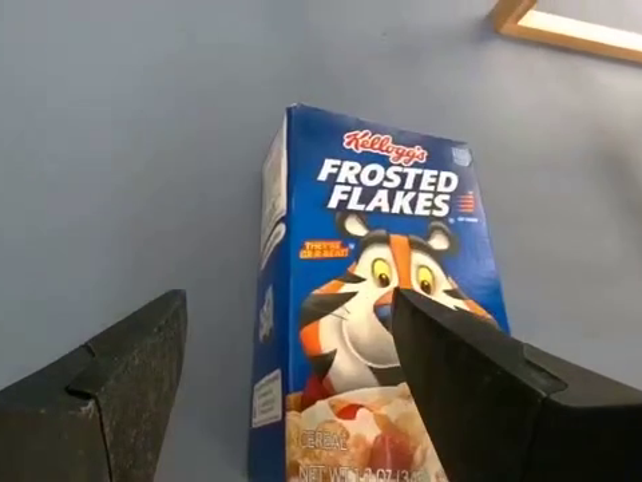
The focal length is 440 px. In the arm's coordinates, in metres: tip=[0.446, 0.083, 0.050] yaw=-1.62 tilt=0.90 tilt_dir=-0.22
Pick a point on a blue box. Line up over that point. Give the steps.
Blue box: at (375, 221)
Where the gripper would land: (299, 311)
Error right in the image: about 0.025 m
Error up in the image: about 0.029 m
Image right, in the arm's axes = (cos(yaw), sin(yaw)) = (cos(-1.62), sin(-1.62)) = (-0.049, -0.999)
Image up, in the arm's axes = (-sin(yaw), cos(yaw)) = (0.999, -0.049)
Move = error right * image right + error up * image up = 0.025 * (-0.049, -0.999) + 0.029 * (0.999, -0.049) = (0.028, -0.026) m
Goal = tip + move = (0.446, 0.083) + (0.028, -0.026) = (0.474, 0.057) m
Distance to move = sqrt(0.028^2 + (-0.026)^2) = 0.038 m
Lined up before the move (within 0.02 m)? 0.038 >= 0.02, so no
